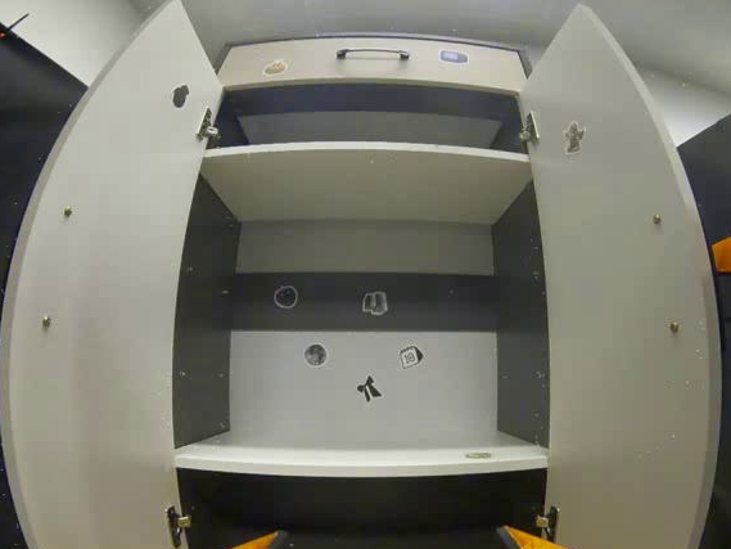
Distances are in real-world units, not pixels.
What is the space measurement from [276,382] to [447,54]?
0.673 meters

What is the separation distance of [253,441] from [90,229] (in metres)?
0.426

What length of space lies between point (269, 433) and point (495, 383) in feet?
1.319

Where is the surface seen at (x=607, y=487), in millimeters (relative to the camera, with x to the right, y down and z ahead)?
(209, 200, 269)

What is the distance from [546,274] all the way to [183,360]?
45.8cm

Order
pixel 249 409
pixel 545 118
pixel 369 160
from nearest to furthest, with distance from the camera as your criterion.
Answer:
pixel 545 118 → pixel 369 160 → pixel 249 409

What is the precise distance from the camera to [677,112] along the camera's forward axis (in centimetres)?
124.6

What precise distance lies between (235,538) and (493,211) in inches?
28.76

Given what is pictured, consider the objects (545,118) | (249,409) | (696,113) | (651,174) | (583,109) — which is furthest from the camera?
(696,113)

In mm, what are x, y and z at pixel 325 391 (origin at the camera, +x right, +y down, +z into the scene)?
(-69, 217, 662)

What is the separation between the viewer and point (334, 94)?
58.6cm

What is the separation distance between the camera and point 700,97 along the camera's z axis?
4.118 ft

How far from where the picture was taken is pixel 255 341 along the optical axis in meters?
0.683

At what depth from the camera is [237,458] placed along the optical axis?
0.404 metres

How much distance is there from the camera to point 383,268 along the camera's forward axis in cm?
71.2

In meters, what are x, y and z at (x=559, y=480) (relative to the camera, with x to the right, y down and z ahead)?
(0.207, 0.242, 0.357)

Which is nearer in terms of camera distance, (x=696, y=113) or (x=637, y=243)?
(x=637, y=243)

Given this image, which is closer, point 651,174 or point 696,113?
point 651,174

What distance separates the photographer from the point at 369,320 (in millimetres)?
690

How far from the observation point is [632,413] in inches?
10.26

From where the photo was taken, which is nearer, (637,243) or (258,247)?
(637,243)

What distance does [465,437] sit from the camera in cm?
63.9

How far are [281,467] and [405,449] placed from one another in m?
0.193
